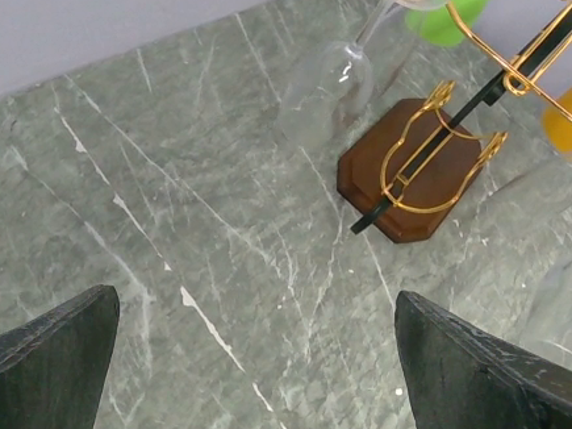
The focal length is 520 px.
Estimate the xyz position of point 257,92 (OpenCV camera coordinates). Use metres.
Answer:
(-0.036, -0.147, 0.631)

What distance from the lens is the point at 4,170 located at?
0.49m

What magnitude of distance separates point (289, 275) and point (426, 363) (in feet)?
1.35

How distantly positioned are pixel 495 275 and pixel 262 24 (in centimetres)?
43.2

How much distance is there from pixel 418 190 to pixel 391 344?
190 mm

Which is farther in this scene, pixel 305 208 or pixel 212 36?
pixel 212 36

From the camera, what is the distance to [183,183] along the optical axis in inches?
21.32

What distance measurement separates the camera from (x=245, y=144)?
59.0cm

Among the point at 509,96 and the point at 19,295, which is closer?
the point at 19,295

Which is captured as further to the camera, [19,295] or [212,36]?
[212,36]

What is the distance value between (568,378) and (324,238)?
476mm

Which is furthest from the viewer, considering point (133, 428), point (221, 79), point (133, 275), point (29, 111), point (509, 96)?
point (509, 96)

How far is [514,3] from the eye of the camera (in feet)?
2.60

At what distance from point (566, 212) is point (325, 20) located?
418 mm

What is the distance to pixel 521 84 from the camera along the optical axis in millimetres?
382

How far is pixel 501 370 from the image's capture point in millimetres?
89

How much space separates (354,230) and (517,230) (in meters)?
0.26

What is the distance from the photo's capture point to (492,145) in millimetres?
552

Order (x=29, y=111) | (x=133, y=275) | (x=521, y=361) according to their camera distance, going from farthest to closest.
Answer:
(x=29, y=111) > (x=133, y=275) > (x=521, y=361)

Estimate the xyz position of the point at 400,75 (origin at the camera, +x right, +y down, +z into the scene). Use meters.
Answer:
(0.157, -0.190, 0.725)

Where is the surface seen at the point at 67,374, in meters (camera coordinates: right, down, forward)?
(-0.048, 0.035, 0.110)

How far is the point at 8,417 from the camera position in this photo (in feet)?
0.27

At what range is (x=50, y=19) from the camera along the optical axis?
492 mm
